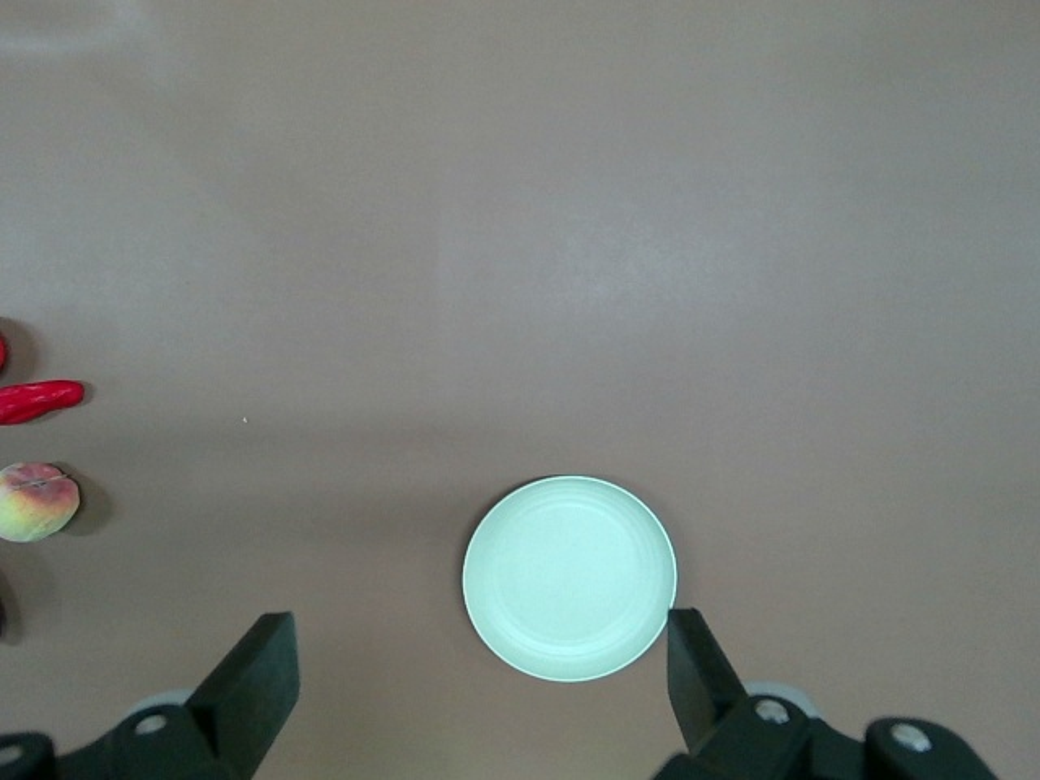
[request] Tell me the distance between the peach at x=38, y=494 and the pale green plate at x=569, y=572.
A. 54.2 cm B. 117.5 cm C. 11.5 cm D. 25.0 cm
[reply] A. 54.2 cm
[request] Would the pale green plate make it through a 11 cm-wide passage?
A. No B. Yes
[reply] A. No
